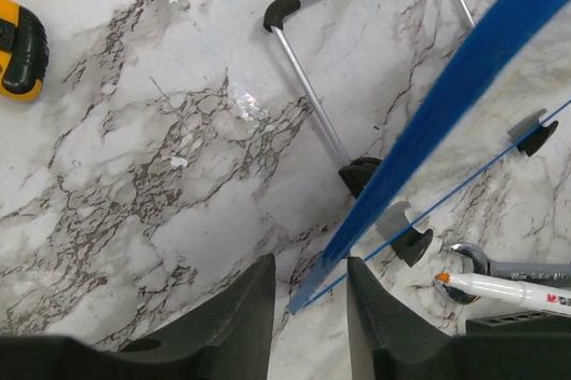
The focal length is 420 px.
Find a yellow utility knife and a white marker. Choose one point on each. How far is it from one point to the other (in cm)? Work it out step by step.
Yellow utility knife: pixel (13, 34), depth ~ 17.4 cm
White marker: pixel (567, 303), depth ~ 15.9 cm
Offset across the image ~ 24.7 cm
Depth offset = 17.4 - 15.9 = 1.5 cm
Total distance = sqrt(offset across the image**2 + depth offset**2) = sqrt(24.7**2 + 1.5**2) = 24.7 cm
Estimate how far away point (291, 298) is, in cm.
23.4
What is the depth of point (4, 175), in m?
0.185
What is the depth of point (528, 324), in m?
0.290
